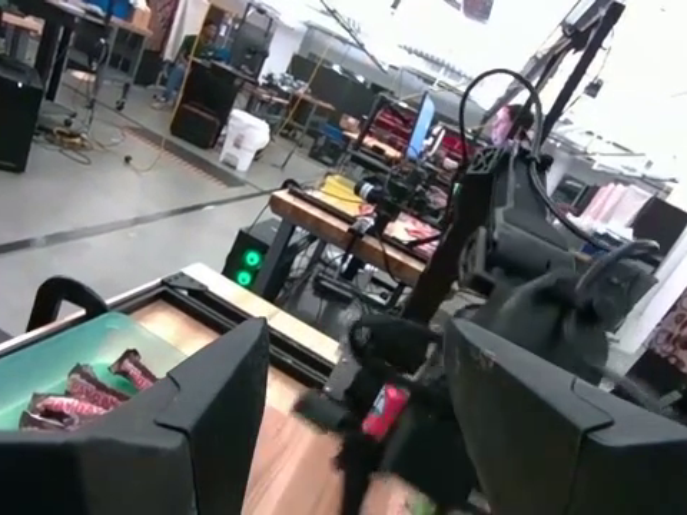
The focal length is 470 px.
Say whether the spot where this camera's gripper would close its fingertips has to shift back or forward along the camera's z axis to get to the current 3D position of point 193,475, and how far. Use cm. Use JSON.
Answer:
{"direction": "back", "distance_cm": 5.3}

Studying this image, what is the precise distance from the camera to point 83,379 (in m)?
0.48

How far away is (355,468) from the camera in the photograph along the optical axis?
303 mm

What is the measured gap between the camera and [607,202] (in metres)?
4.38

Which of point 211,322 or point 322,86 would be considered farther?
point 322,86

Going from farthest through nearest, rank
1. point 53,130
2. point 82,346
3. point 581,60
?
1. point 53,130
2. point 581,60
3. point 82,346

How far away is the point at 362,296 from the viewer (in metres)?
2.90

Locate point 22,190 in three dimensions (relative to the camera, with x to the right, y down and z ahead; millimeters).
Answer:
(-1979, -410, 2734)

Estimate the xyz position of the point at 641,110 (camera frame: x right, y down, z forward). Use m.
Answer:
(2.896, -1.426, 4.636)

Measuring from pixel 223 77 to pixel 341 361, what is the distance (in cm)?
542.9

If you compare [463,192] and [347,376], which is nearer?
[463,192]

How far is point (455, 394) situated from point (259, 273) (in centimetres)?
194.8

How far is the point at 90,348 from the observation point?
1.737 ft

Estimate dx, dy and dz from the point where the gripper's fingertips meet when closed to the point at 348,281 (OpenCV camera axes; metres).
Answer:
(0.024, 0.132, 2.879)

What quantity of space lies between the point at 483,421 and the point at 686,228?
4769mm

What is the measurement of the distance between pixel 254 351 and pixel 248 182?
5323 millimetres

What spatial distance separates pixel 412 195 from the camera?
186.2 centimetres

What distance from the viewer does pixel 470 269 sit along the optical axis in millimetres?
339

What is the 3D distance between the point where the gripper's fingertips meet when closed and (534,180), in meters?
0.40

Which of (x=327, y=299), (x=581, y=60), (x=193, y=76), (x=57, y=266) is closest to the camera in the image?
(x=581, y=60)

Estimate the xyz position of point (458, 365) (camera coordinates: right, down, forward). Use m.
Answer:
(0.024, 0.022, 0.097)

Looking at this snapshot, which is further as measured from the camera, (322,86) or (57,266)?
(322,86)

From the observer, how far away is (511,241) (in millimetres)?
346

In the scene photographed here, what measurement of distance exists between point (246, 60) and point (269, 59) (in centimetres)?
28.1

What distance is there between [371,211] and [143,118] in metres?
4.64

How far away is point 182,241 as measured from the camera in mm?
3128

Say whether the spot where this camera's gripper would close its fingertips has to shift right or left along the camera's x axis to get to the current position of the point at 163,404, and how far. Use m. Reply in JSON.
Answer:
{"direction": "left", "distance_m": 0.029}
